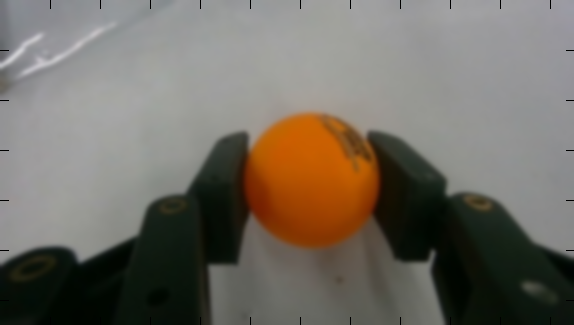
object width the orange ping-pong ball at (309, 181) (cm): 4.0
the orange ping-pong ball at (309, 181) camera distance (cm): 8.1
